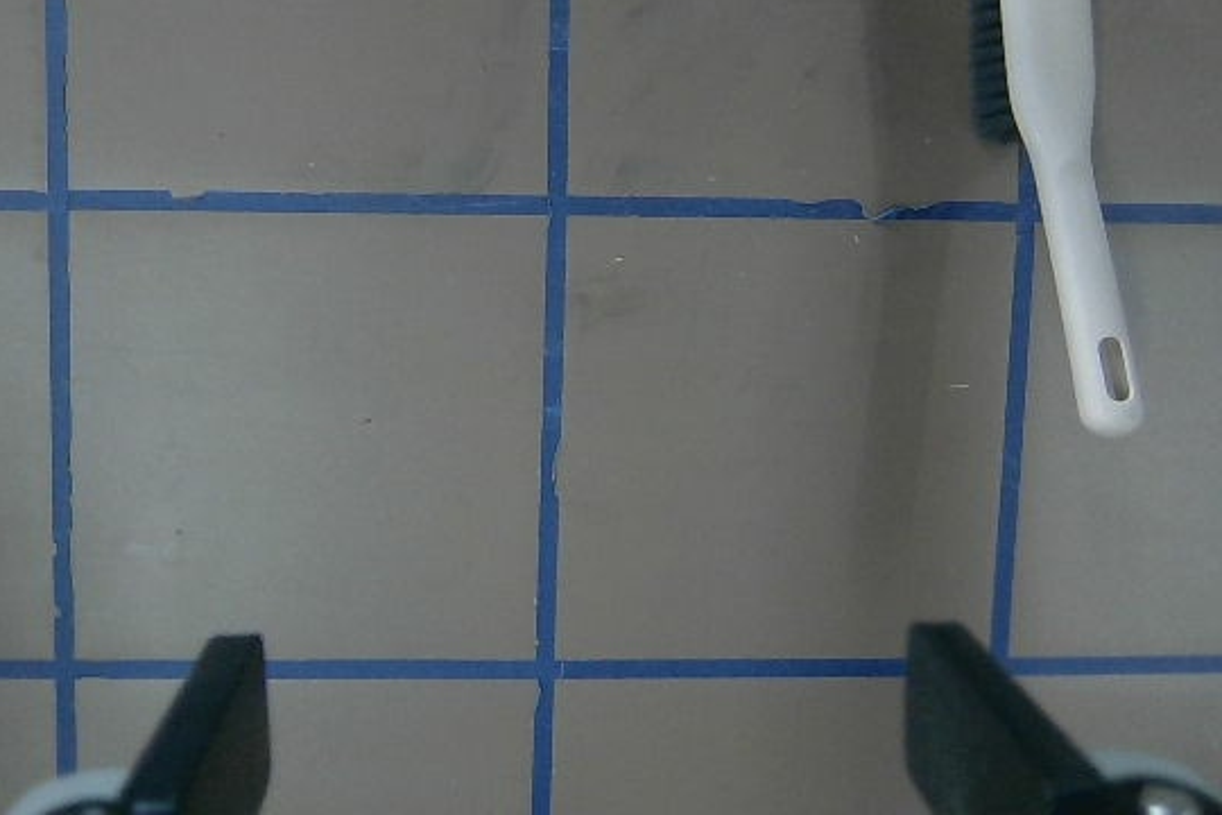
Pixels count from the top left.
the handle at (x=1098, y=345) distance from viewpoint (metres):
0.457
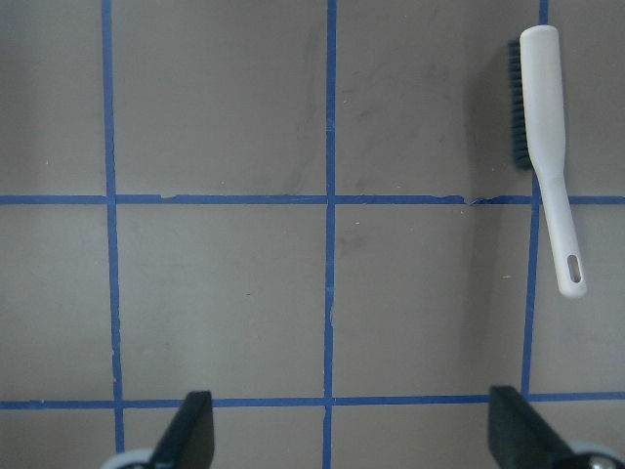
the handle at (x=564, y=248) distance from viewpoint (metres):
0.451
